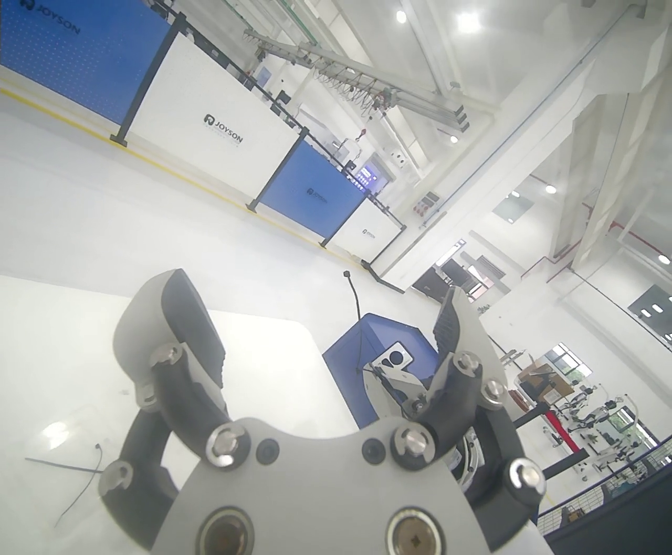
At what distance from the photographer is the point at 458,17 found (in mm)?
3360

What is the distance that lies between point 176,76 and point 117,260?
72.70 inches

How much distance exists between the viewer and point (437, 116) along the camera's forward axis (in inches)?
172.14

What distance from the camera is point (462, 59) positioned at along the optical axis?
388.5 centimetres

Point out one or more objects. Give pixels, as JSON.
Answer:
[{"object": "zip tie", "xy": [357, 302]}]

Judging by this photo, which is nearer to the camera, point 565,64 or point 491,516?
point 491,516

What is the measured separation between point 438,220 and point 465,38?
2.811m

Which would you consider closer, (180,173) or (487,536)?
(487,536)

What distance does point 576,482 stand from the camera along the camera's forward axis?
364.4 cm

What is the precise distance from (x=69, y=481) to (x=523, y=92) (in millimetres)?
5600

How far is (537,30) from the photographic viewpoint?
2991 millimetres

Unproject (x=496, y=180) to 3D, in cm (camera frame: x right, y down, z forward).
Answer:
(285.4, -163.4, 410.3)

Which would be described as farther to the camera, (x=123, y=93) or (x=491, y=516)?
(x=123, y=93)

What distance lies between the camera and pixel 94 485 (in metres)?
0.249

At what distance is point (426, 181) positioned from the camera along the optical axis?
4619mm

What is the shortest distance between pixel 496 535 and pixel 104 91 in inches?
124.47

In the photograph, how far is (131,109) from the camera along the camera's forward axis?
2.119 m

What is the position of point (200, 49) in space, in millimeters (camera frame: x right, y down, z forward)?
(-1086, -1955, 2023)
